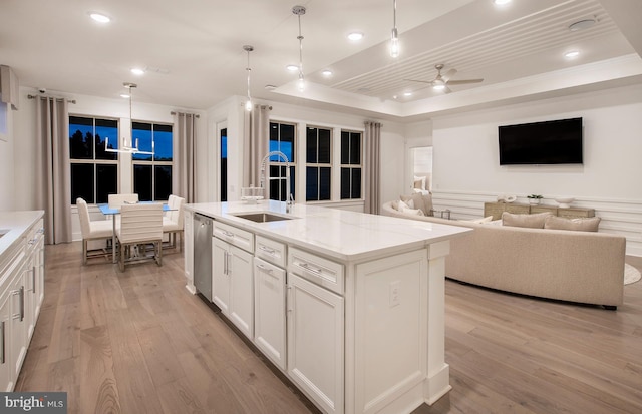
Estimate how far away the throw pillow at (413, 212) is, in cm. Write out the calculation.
Opposite edges: (403, 211), (423, 212)
Actual size ≈ 26.6 cm
Apparent size = √((423 - 403)² + (212 - 211)²) = 20 px
Focal length ≈ 340 px
Depth = focal length × actual size / apparent size = 340 × 26.6 / 20 = 452.2 cm
